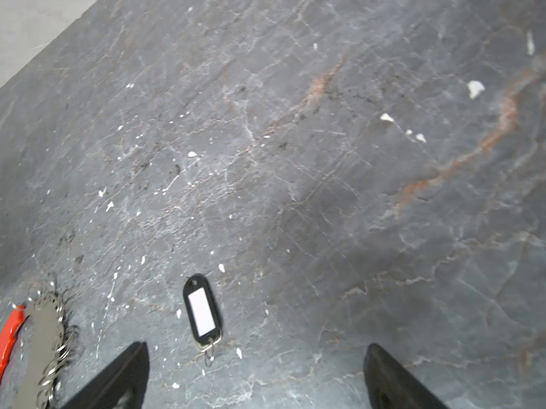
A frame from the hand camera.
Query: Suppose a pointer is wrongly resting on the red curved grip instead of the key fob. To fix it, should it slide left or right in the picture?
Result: right
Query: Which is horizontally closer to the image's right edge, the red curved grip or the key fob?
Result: the key fob
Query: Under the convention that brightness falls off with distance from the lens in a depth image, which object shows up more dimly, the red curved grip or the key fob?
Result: the red curved grip
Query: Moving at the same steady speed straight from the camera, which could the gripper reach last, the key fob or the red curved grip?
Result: the red curved grip
